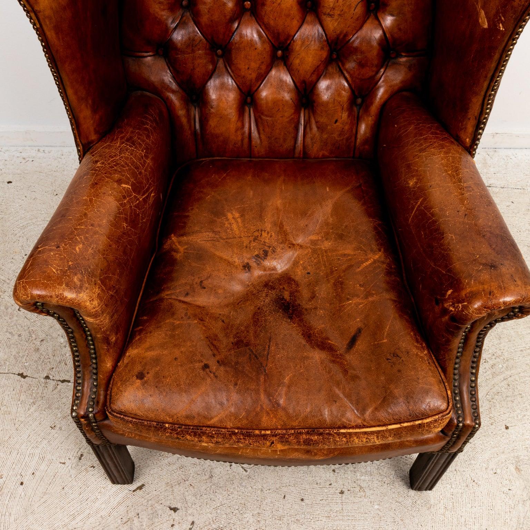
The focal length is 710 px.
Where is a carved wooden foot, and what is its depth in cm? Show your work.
Position in the image: (429, 469)
Endpoints: (410, 486), (457, 452)
Span in the image = √((457 - 410)² + (486 - 452)²) = 58 px
Real span ≈ 10.9 cm
Distance from the camera = focal length · real span / span in the image = 710 · 10.9 / 58 = 133.4 cm
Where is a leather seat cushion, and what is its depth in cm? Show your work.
Position in the image: (277, 313)
Endpoints: (160, 238), (447, 419)
Span in the image = √((447 - 160)² + (419 - 238)²) = 339 px
Real span ≈ 58.0 cm
Distance from the camera = focal length · real span / span in the image = 710 · 58.0 / 339 = 121.5 cm
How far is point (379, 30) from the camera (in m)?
1.392
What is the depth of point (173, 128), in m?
1.478
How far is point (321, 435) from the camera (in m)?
1.127
